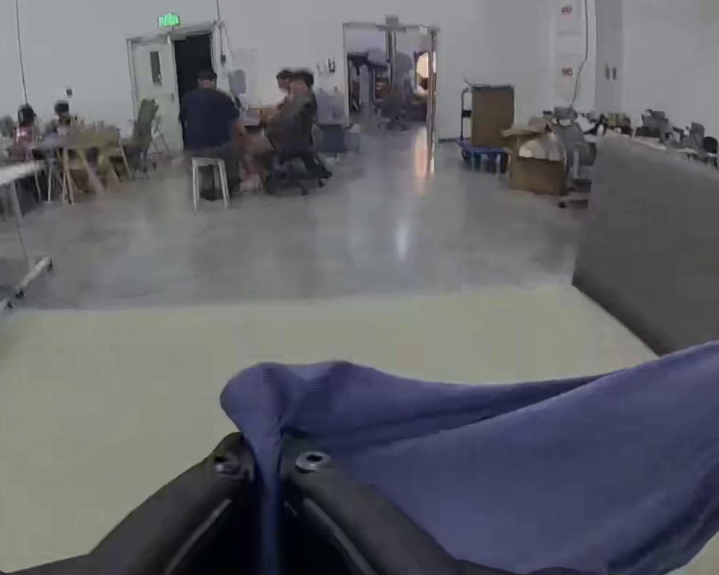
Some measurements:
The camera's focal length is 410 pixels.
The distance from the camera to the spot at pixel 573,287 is 4 feet.
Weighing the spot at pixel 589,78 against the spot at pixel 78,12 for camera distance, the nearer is the spot at pixel 78,12.
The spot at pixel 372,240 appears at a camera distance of 10 feet.
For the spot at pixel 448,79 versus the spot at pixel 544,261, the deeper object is the spot at pixel 448,79.
